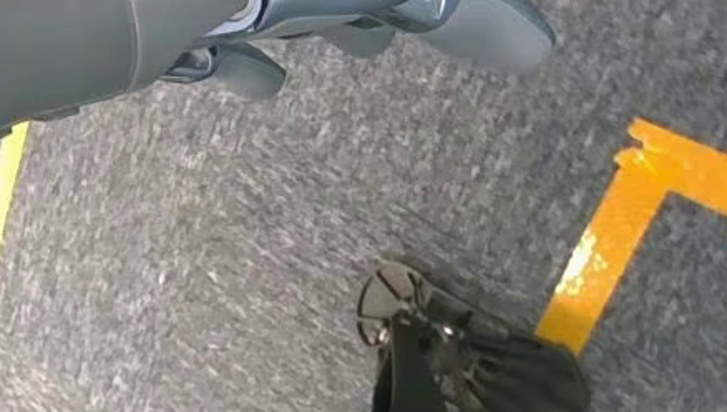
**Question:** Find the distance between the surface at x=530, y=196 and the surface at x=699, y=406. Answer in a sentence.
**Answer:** The vector from the surface at x=530, y=196 to the surface at x=699, y=406 has a length of 0.068 meters.

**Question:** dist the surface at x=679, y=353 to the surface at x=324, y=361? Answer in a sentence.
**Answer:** Measured in 3D, the distance from the surface at x=679, y=353 to the surface at x=324, y=361 is 0.106 meters.

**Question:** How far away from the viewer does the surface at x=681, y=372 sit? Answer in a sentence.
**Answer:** Measured from the camera, the surface at x=681, y=372 is 0.180 meters away.

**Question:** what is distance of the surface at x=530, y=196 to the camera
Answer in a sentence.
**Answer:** Along the camera's viewing axis, the surface at x=530, y=196 is 0.191 meters out.

